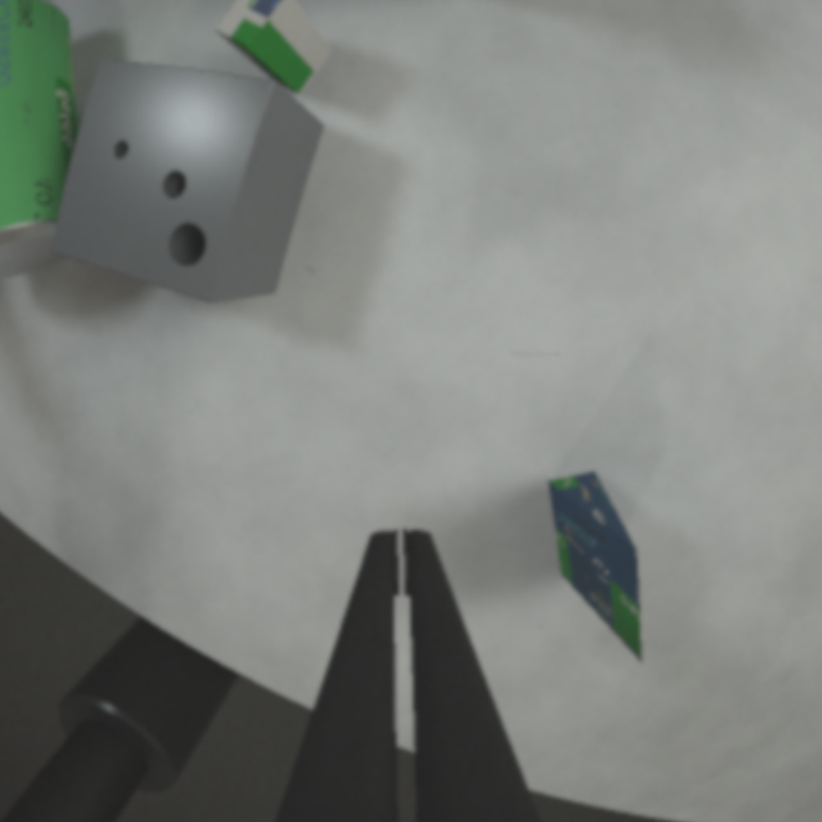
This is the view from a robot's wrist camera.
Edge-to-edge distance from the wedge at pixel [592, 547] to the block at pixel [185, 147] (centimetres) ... 13
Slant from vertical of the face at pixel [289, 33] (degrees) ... 0
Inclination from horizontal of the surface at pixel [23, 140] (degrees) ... 62
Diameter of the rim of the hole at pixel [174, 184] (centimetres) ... 1
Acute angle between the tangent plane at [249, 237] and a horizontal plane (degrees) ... 90
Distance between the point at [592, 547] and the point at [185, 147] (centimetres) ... 19
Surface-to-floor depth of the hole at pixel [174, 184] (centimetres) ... 1
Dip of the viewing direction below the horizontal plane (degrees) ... 74
